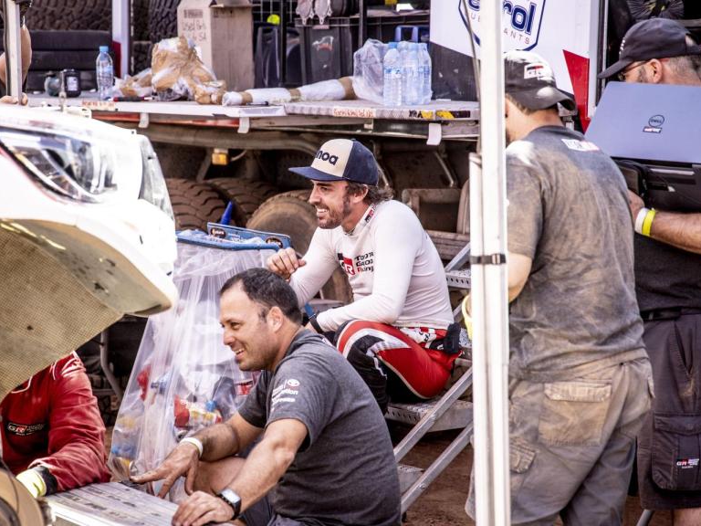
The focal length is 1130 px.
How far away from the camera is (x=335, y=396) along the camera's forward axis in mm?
3621

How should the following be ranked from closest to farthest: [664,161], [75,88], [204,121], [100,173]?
1. [100,173]
2. [664,161]
3. [204,121]
4. [75,88]

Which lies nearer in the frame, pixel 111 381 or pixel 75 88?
pixel 111 381

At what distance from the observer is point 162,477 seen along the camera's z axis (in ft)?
11.7

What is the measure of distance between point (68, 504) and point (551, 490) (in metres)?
1.53

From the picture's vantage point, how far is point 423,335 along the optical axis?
17.1 feet

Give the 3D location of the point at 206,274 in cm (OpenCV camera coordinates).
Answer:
(-67, 5, 524)

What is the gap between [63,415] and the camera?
3.87 metres

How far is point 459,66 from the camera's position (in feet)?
25.5

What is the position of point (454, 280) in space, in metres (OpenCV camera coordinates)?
(0.53, 0.09, 5.79)

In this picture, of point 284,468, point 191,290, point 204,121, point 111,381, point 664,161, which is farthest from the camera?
point 204,121

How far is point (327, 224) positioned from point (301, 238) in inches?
84.0

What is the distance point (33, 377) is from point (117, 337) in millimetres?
2495

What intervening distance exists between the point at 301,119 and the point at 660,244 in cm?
350

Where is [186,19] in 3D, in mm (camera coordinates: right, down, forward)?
(-1271, -1887, 8765)

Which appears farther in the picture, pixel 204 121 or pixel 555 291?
pixel 204 121

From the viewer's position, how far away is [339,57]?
8.64 metres

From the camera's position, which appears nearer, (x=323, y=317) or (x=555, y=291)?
(x=555, y=291)

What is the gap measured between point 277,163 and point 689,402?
5306mm

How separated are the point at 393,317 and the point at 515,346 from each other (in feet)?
5.03

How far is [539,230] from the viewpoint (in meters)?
3.46

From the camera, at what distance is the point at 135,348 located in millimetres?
6395

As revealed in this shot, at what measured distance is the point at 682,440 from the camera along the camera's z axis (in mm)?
4132
